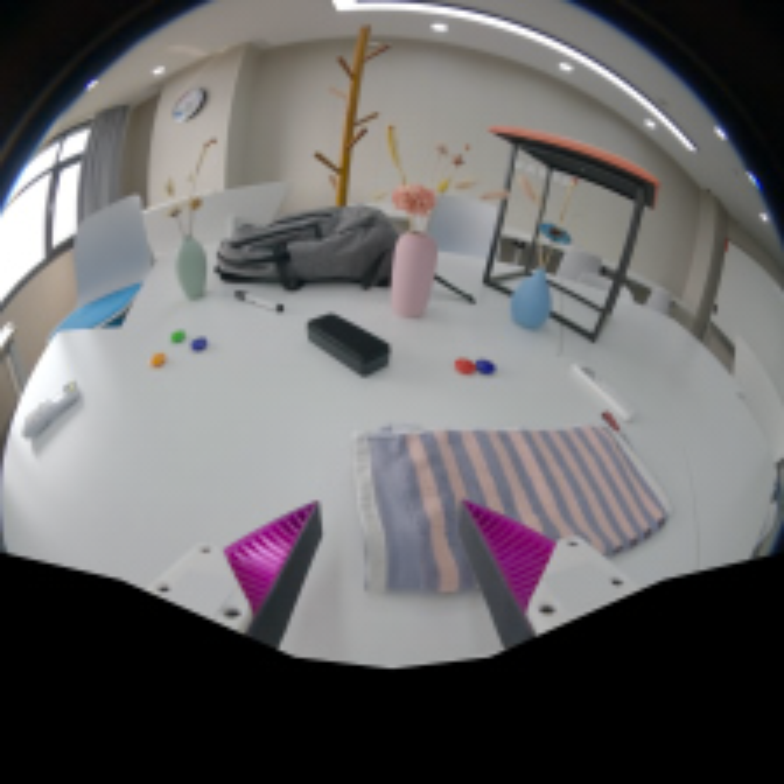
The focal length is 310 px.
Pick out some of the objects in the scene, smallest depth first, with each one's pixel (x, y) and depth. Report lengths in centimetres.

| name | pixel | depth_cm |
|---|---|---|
| striped cloth towel | [411, 481] | 26.6 |
| pink vase | [414, 257] | 48.2 |
| green vase | [190, 271] | 50.6 |
| blue vase | [530, 306] | 55.6 |
| gray backpack | [327, 243] | 58.3 |
| white chair | [218, 211] | 119.9 |
| white chair | [460, 225] | 141.4 |
| white chair | [575, 260] | 185.9 |

